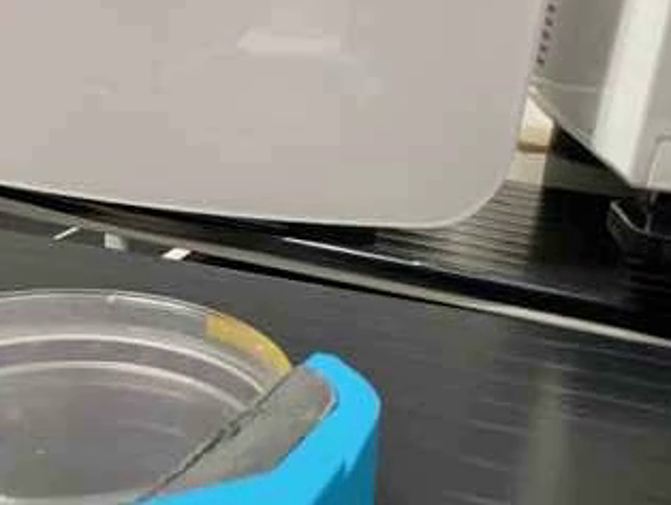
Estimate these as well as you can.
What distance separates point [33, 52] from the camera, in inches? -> 14.0 in
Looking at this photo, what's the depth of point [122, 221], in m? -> 0.379 m
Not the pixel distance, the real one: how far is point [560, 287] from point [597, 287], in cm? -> 1.3 cm
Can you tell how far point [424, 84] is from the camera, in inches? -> 13.3 in
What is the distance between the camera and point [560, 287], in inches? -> 13.1 in
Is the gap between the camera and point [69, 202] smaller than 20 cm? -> no
